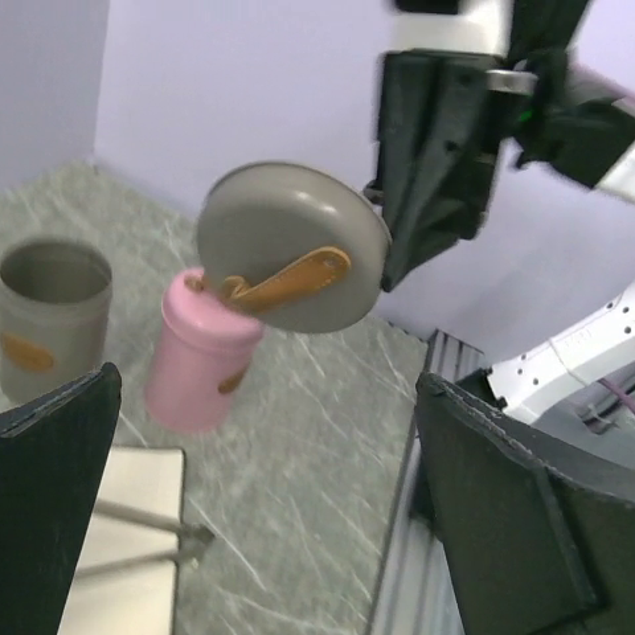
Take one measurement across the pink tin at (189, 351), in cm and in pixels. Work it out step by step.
Actual size ~ 9.3 cm
Endpoints: (160, 338), (242, 375)
Apparent size = sqrt((242 - 160)**2 + (375 - 338)**2) = 90 px
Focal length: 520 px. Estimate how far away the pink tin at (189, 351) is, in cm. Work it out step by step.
Distance from the camera = focal length * actual size / apparent size = 520 * 9.3 / 90 = 53.7 cm
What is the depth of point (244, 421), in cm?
63.4
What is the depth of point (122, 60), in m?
0.847
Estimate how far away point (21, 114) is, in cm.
75.3
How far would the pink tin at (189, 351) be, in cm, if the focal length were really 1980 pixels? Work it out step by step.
Distance from the camera = focal length * actual size / apparent size = 1980 * 9.3 / 90 = 204.6 cm
